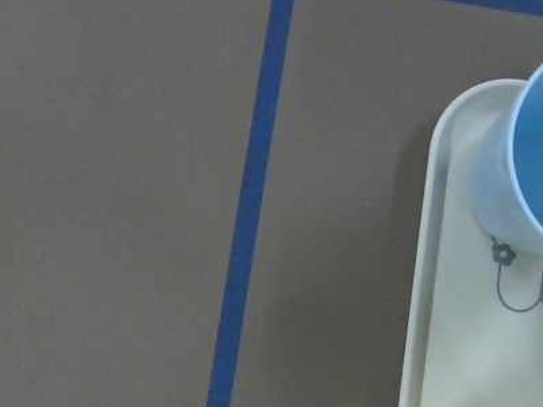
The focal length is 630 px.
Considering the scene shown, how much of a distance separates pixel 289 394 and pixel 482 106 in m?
0.15

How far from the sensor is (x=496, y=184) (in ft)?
0.69

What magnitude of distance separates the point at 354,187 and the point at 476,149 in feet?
0.18

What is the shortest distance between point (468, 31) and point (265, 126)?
0.10m

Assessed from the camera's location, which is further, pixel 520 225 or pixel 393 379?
pixel 393 379

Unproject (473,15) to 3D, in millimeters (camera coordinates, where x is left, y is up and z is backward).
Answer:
(-91, 85, -280)

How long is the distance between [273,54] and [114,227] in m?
0.10

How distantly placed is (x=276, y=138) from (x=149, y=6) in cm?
8.1

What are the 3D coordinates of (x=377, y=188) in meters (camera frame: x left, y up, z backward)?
(-0.047, 0.007, -0.273)

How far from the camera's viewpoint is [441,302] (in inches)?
10.50

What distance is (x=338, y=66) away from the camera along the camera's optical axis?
27.8 cm

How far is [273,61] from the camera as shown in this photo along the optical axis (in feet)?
0.92

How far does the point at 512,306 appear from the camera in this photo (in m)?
0.27

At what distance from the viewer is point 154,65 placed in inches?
11.00

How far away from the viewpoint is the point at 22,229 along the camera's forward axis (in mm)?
273

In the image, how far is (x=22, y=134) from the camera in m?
0.28

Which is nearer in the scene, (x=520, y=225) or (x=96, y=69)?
(x=520, y=225)

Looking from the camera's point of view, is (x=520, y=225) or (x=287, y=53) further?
(x=287, y=53)

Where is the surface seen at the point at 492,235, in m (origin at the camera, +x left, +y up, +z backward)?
(-0.096, -0.014, -0.267)

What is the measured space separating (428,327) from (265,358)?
7.1 centimetres

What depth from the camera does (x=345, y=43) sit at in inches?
10.99
